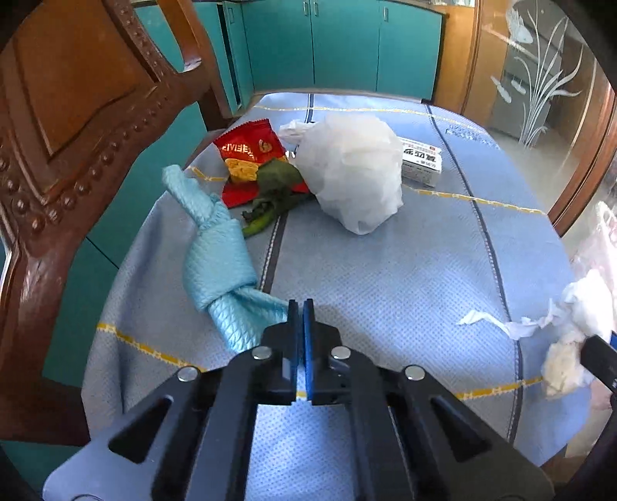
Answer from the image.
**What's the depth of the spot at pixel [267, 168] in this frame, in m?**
The depth is 0.145 m.

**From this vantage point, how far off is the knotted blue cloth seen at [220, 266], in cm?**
About 11.8 cm from the camera.

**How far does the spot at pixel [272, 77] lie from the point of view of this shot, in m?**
I'd estimate 1.321 m.

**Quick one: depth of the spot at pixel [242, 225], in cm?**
Estimated at 17.1 cm.

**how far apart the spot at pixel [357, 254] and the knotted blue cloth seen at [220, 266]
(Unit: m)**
About 0.084 m apart.

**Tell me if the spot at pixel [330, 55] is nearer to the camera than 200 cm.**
yes

